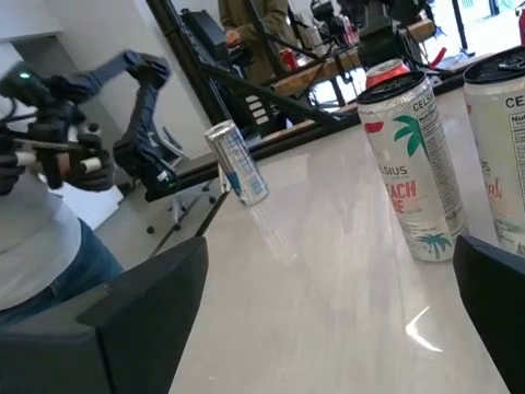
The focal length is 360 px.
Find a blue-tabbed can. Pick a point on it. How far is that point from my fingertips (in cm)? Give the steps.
Where the fingertips would meet: pixel (339, 258), depth ≈ 10.9 cm
Blue-tabbed can: pixel (223, 136), depth ≈ 56.8 cm
Ahead = object depth - fingertip depth = 56.8 - 10.9 = 45.9 cm
Right of the fingertips ≈ -14.0 cm
Down from the fingertips ≈ -11.6 cm
Total distance = √(ahead² + right² + down²) = √(45.9² + (-14.0)² + (-11.6)²) = 49.4 cm
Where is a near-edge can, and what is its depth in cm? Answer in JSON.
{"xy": [520, 82], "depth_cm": 19.7}
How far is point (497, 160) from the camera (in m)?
0.229
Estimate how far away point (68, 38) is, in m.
3.469
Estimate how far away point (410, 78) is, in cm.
27.0
